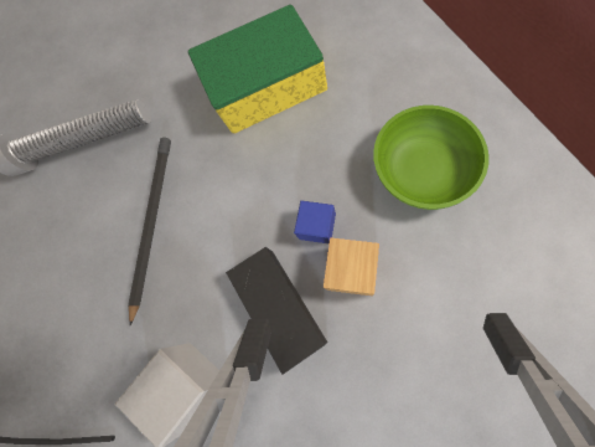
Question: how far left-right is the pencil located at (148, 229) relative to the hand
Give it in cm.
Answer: 15.7 centimeters to the left or so.

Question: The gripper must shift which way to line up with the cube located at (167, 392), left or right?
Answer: Hmm, left.

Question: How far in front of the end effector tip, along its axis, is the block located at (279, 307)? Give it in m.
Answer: Estimated 0.086 meters.

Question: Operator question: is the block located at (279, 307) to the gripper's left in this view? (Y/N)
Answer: Y.

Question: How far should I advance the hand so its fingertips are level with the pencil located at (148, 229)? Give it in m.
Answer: About 0.139 meters along the axis.

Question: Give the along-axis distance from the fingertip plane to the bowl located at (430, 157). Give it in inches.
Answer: 6.6 inches from the fingertips.

